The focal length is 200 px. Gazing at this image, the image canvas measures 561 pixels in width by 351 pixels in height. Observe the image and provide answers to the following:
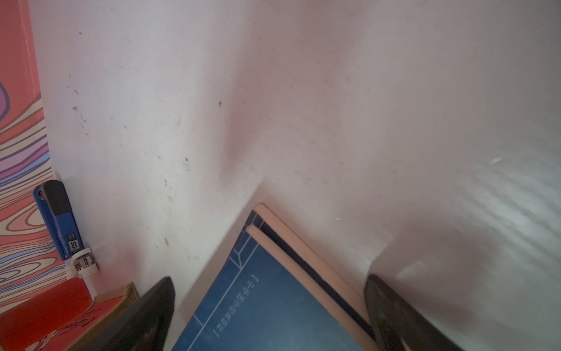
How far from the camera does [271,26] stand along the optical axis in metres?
0.095

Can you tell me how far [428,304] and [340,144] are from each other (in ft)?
0.248

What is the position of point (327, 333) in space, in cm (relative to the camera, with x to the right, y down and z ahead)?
(2.8, 7.2, 9.6)

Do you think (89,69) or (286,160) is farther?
(89,69)

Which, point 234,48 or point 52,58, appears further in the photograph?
point 52,58

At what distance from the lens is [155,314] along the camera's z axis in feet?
0.263

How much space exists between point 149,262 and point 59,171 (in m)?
0.344

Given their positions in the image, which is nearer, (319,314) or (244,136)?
(319,314)

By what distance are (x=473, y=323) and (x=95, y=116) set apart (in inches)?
13.85

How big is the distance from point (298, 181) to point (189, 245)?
0.128m

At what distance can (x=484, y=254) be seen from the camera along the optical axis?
72 millimetres

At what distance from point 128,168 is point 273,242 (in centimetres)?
19.4

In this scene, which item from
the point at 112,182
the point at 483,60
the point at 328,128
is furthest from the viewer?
the point at 112,182

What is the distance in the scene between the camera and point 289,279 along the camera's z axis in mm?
100

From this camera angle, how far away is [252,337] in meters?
0.117

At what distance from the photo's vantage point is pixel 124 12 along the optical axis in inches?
6.24

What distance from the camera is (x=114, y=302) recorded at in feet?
0.965

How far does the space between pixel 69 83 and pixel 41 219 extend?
477mm

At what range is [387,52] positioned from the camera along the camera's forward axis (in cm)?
7.4

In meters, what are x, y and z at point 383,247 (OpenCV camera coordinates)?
(0.052, 0.031, 0.091)

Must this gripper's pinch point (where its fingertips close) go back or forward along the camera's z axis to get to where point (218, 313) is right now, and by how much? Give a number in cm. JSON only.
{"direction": "forward", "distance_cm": 3.0}

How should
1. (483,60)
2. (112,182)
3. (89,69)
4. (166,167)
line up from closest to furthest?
(483,60) < (166,167) < (89,69) < (112,182)

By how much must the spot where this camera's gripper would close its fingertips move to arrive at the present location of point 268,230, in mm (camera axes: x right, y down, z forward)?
(-2, -21, 20)

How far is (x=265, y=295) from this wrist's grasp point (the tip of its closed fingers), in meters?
0.016

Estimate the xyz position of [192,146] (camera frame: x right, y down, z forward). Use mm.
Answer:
(-59, -20, 147)

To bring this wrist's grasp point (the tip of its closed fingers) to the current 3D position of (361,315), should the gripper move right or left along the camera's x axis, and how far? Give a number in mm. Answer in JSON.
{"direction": "right", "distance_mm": 44}

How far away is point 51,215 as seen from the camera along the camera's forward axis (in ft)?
1.314
